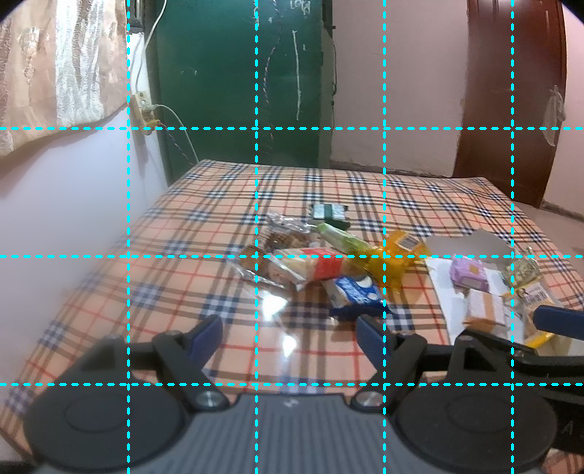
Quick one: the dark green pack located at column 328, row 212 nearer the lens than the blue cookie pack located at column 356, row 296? no
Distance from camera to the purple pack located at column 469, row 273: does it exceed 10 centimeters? yes
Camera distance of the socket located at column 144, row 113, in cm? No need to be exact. I'd say 73 centimeters.
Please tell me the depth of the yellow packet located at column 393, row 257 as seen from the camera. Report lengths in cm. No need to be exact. About 31 centimeters.
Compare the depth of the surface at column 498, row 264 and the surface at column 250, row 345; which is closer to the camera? The surface at column 250, row 345 is closer.
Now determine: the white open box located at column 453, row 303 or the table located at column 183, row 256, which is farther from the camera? The table, I'd say.
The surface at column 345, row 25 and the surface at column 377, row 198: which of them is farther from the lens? The surface at column 345, row 25 is deeper.
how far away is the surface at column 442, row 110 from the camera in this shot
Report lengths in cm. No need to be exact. Maybe 132 centimeters.
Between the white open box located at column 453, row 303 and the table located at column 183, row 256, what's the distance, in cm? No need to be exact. Approximately 36 centimeters.
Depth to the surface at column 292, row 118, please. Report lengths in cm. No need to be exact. 78 centimeters.
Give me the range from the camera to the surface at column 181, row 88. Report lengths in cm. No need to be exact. Around 76 centimeters.
